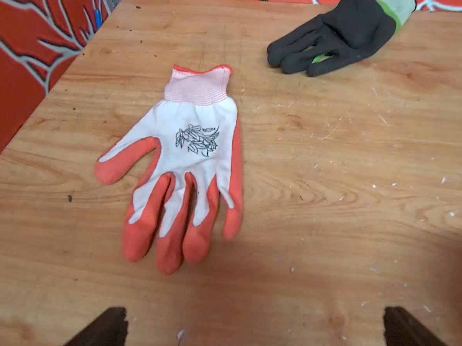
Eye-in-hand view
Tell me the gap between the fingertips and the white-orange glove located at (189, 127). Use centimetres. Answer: 18.7
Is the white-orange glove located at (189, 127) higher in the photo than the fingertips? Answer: yes
